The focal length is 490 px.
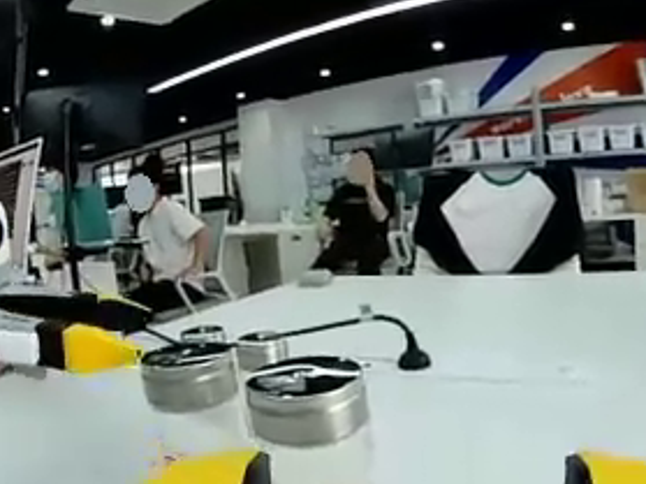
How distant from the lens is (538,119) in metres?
4.660

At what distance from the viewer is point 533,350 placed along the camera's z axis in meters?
0.533

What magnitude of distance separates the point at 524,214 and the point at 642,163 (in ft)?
12.683

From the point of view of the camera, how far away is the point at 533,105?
469.9cm

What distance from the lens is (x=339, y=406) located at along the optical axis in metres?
0.192

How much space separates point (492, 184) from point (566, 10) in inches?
167.75

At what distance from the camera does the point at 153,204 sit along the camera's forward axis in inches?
105.44

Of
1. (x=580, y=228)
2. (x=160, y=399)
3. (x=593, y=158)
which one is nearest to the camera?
(x=160, y=399)

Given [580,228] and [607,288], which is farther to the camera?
[580,228]

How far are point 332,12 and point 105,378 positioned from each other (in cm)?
450.9

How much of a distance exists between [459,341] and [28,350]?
19.92 inches

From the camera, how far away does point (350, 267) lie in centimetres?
339.2

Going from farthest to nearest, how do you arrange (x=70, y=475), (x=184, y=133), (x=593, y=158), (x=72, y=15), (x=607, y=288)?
(x=184, y=133), (x=593, y=158), (x=72, y=15), (x=607, y=288), (x=70, y=475)

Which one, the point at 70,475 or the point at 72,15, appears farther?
the point at 72,15

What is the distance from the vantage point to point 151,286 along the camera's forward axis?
248.6cm

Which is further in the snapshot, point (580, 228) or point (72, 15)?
point (72, 15)

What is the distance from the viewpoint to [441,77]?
5.298 metres

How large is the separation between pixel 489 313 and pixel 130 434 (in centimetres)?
55.2

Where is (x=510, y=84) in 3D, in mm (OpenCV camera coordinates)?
(2022, -1761, 4900)

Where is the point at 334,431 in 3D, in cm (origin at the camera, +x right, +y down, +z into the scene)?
(0.3, 7.8, 19.1)

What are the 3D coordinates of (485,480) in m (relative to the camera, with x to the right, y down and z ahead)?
(0.104, 0.164, 0.290)

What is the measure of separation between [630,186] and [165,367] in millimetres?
3047

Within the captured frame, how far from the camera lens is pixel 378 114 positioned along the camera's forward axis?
18.339 feet
